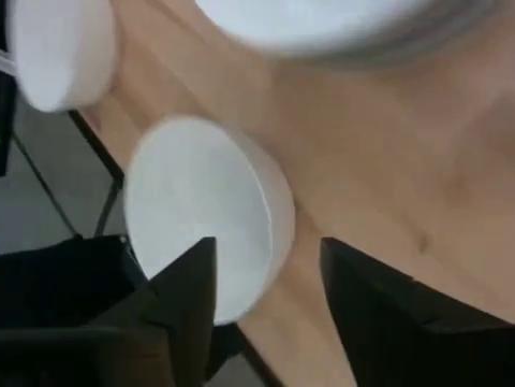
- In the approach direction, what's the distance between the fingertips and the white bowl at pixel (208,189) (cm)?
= 19.1
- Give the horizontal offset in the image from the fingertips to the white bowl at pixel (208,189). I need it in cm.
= 4.1 left
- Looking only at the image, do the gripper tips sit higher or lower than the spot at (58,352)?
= higher
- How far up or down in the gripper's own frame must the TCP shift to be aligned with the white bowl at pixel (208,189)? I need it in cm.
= 4.9 down
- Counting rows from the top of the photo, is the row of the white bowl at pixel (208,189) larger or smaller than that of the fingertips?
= smaller
